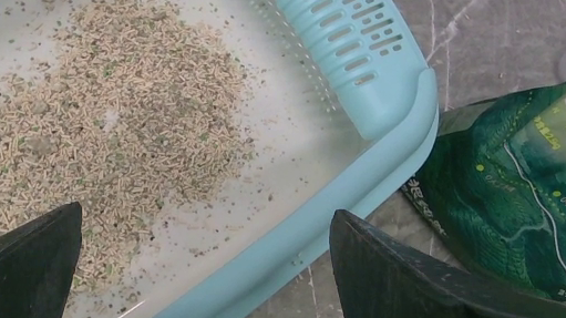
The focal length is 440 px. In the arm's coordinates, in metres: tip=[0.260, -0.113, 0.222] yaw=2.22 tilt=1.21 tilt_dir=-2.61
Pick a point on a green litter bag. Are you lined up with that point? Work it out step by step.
Green litter bag: pixel (495, 188)
Going straight down, the gripper lands at: (138, 263)
Offset right in the picture ≈ 0.250 m
Offset up in the picture ≈ 0.054 m
Picture right, in the arm's axes = (cos(yaw), sin(yaw)) = (cos(2.22), sin(2.22)) = (-0.605, 0.797)
Picture up, in the arm's axes = (-sin(yaw), cos(yaw)) = (-0.797, -0.605)
Move = offset right · picture right + offset up · picture up = 0.250 · (-0.605, 0.797) + 0.054 · (-0.797, -0.605) = (-0.194, 0.167) m
New position = tip + move = (0.260, -0.113) + (-0.194, 0.167) = (0.066, 0.054) m
Length of the move = √((-0.194)² + 0.167²) = 0.256 m
Lined up (within 0.02 m)? 0.256 ≥ 0.02, so no
